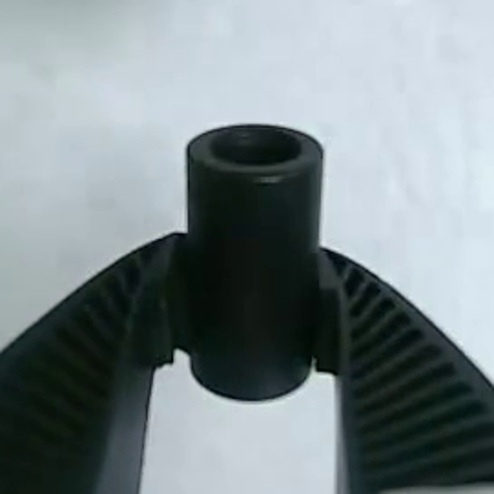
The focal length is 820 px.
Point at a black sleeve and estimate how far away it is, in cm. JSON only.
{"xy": [252, 241], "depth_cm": 11.6}
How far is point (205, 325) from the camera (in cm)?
12.5
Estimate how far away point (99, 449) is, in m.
0.09
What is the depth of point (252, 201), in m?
0.11
